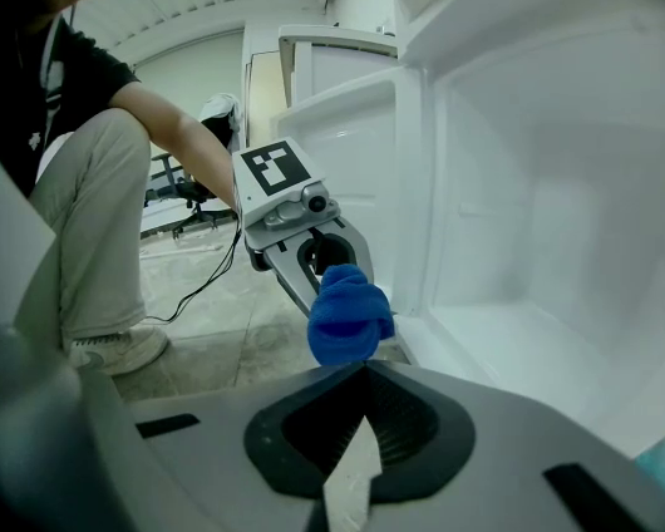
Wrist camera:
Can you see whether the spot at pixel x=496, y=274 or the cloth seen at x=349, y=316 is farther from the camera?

spot at pixel x=496, y=274

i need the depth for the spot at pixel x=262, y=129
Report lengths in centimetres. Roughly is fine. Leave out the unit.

197

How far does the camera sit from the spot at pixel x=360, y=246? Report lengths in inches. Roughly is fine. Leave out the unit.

8

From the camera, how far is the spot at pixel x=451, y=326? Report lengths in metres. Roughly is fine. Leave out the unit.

0.22

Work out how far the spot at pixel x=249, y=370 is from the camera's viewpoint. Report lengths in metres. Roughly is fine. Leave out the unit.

0.27

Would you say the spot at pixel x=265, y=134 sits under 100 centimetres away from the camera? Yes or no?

No

